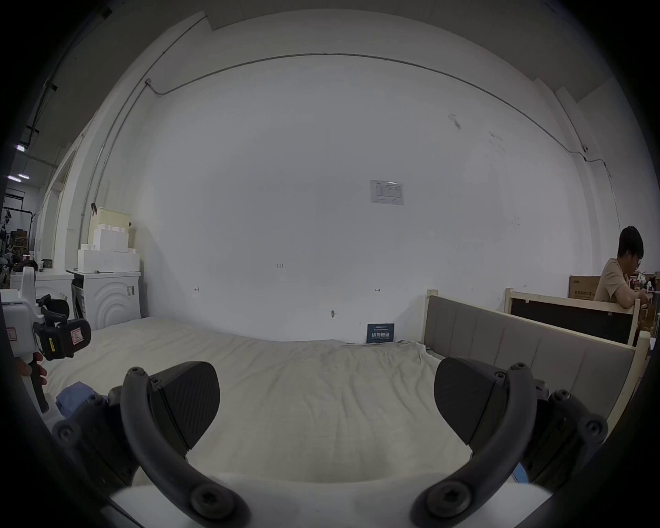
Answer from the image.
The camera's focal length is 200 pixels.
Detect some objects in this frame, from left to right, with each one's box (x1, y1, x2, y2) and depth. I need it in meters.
dark blue sign: [366, 323, 394, 343], 1.184 m
white paper notice: [371, 180, 404, 205], 1.208 m

